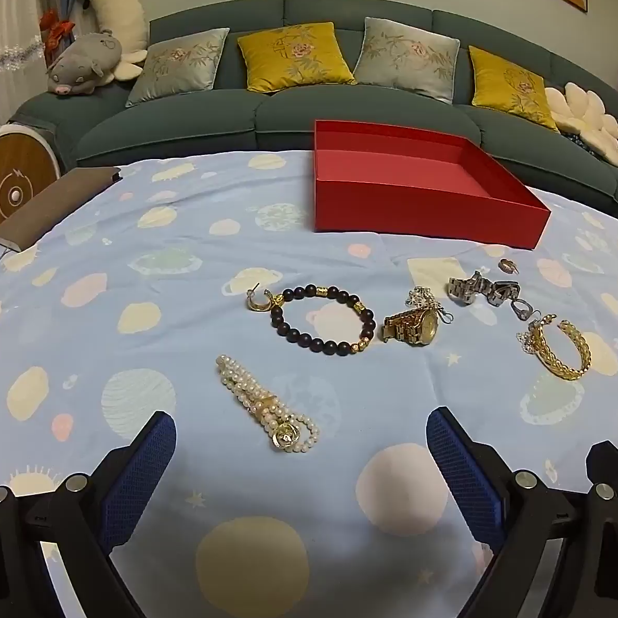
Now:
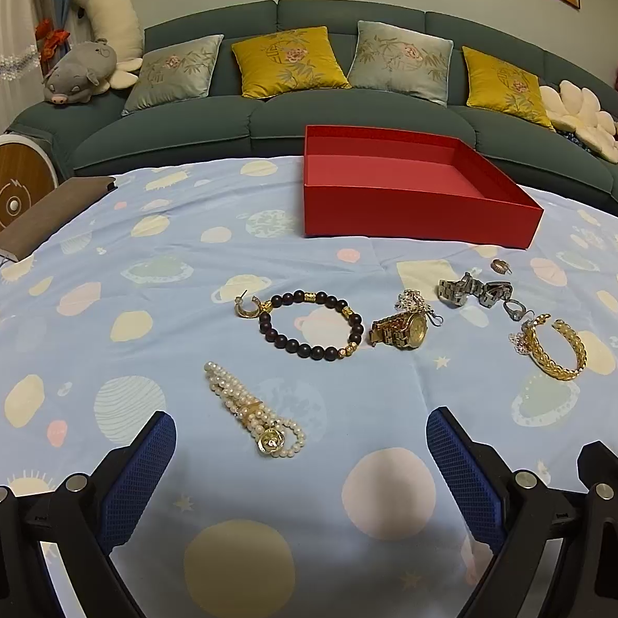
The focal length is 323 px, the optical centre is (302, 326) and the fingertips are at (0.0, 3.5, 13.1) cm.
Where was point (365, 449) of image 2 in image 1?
[378, 445]
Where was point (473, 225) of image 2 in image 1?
[481, 224]
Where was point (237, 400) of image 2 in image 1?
[251, 394]
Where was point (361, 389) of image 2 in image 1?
[374, 385]
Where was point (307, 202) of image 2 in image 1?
[318, 196]
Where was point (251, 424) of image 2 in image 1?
[265, 419]
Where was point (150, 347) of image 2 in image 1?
[159, 339]
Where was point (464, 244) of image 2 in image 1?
[472, 242]
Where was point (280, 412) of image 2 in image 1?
[293, 407]
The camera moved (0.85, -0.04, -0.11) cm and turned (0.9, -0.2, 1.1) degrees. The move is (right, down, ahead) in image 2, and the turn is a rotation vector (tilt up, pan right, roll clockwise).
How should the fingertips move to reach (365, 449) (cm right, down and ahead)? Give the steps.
Same point in image 1: (378, 445)
Lens distortion: too large to triangulate
Depth by eye ≈ 15.2 cm
Right of the camera ≈ 3.1 cm
Down from the camera ≈ 6.2 cm
Offset = (right, down, depth) - fingertips = (3.1, 6.2, 15.2) - (0.0, 3.5, 13.1) = (3.1, 2.7, 2.1) cm
Would the fingertips close on that exact spot? no
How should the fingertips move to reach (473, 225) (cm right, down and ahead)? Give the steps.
Same point in image 1: (481, 224)
Lens distortion: too large to triangulate
Depth by eye ≈ 25.7 cm
Right of the camera ≈ 15.7 cm
Down from the camera ≈ -9.3 cm
Offset = (right, down, depth) - fingertips = (15.7, -9.3, 25.7) - (0.0, 3.5, 13.1) = (15.7, -12.8, 12.6) cm
Would the fingertips close on that exact spot? no
